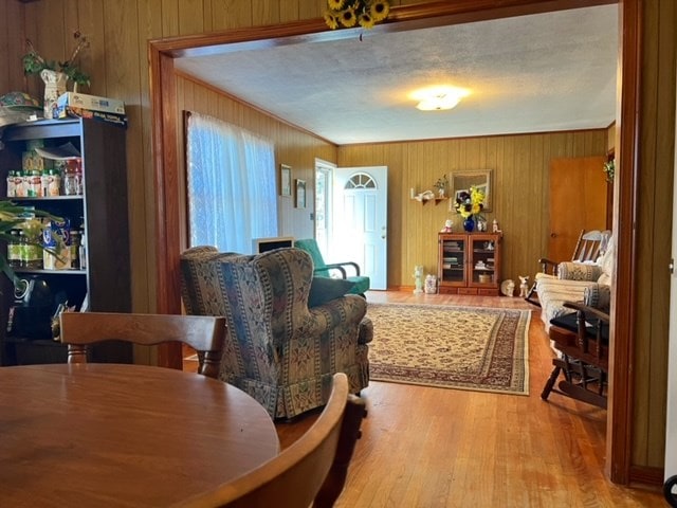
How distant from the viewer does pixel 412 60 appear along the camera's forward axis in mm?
3605

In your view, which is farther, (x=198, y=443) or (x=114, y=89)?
(x=114, y=89)

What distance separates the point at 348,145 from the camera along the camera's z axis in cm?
765

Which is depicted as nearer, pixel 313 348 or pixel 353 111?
pixel 313 348

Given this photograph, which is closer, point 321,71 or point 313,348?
point 313,348

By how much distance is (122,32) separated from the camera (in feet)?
8.23

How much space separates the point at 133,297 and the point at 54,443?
1856 millimetres

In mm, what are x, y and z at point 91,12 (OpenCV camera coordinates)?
(-1348, -1319, 2564)

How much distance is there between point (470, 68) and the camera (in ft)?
12.5

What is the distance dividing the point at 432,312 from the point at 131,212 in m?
3.84

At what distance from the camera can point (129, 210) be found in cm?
254

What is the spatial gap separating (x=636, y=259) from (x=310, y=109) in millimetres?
3955

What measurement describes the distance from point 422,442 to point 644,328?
114 cm

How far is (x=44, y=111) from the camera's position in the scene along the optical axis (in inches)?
96.0

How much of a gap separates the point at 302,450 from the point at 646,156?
1.98 meters

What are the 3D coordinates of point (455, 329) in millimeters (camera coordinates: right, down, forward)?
(1166, 754, 4688)

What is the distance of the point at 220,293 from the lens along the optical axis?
2539 mm

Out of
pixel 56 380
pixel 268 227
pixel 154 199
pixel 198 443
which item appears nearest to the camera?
pixel 198 443

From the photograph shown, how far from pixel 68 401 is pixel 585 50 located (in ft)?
12.5

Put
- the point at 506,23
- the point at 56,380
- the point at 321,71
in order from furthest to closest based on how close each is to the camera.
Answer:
1. the point at 321,71
2. the point at 506,23
3. the point at 56,380

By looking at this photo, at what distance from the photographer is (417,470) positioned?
2094mm

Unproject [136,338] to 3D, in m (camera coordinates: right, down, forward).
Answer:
(-0.61, 0.26, 1.43)

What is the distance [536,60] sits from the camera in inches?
143
